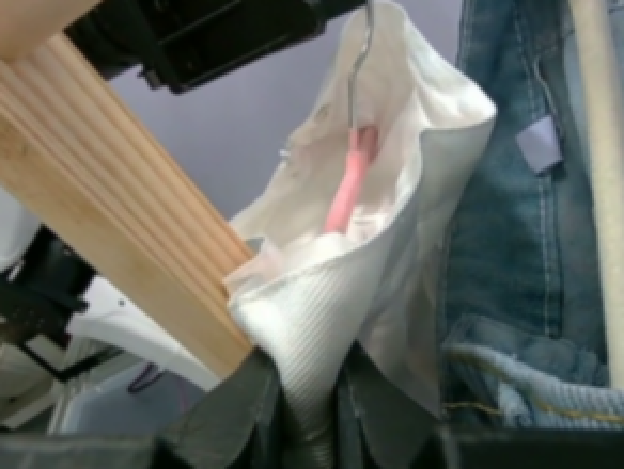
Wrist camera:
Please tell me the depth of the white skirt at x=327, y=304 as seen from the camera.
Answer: 11.0 cm.
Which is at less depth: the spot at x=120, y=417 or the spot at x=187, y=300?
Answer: The spot at x=187, y=300.
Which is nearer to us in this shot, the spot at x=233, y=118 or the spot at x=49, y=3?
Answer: The spot at x=49, y=3.
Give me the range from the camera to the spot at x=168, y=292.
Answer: 16.2 cm.
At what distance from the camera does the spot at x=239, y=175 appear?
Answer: 79.7 cm.
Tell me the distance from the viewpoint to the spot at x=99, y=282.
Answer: 59.1 cm.
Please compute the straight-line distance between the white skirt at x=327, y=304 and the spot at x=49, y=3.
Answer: 8.7 cm.
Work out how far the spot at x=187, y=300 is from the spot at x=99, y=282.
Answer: 46.6 cm.
